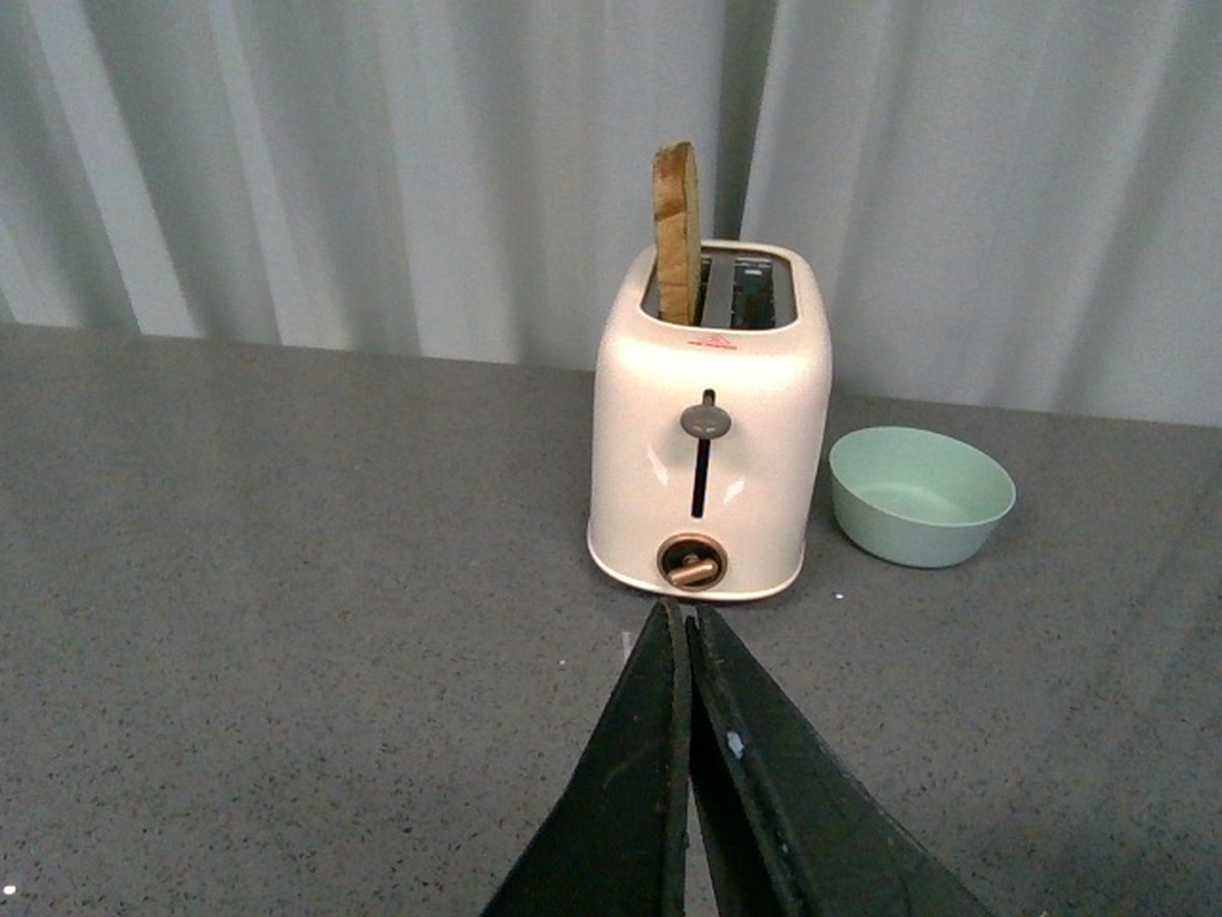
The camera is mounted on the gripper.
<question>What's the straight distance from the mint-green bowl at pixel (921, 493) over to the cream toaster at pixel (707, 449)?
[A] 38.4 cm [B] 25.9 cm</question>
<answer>[B]</answer>
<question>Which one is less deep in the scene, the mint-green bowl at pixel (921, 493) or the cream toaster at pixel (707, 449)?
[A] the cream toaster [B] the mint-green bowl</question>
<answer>[A]</answer>
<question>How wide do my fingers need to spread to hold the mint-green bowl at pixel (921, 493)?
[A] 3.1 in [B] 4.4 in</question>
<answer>[B]</answer>
